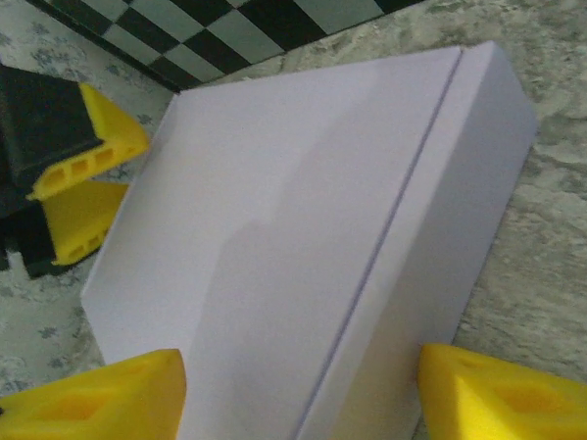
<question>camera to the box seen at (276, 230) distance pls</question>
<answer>I'd estimate 11.2 cm.</answer>
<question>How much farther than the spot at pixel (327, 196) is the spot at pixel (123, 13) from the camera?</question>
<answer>Estimated 16.7 cm.</answer>
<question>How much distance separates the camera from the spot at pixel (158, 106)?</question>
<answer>Approximately 40.4 cm.</answer>
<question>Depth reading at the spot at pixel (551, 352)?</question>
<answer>Roughly 8.8 cm from the viewpoint.</answer>
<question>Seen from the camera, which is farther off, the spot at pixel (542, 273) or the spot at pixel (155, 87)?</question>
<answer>I think the spot at pixel (155, 87).</answer>
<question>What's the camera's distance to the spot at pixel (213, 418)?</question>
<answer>About 10.3 cm from the camera.</answer>
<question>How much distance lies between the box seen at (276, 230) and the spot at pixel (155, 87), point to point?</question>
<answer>Estimated: 35.2 cm.</answer>
